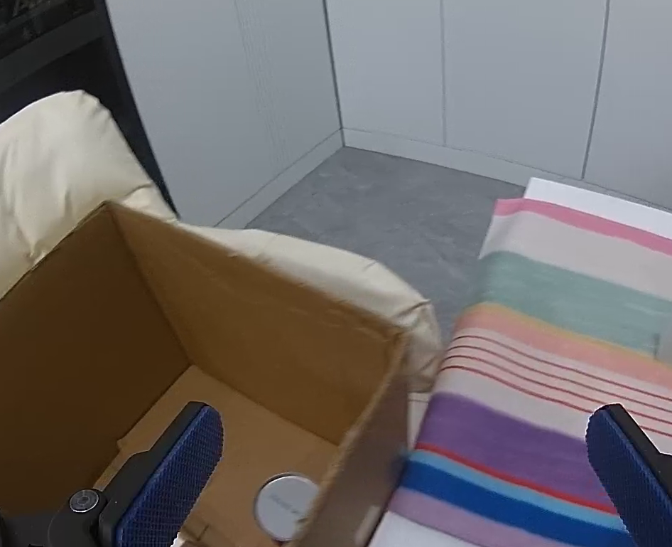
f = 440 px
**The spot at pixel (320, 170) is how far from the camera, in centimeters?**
155.6 centimeters

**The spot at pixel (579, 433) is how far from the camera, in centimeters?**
29.7 centimeters

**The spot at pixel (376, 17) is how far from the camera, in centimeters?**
121.1 centimeters

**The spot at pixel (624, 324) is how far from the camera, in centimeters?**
36.2 centimeters

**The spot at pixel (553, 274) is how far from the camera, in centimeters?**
42.3 centimeters

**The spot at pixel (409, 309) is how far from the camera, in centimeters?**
36.7 centimeters

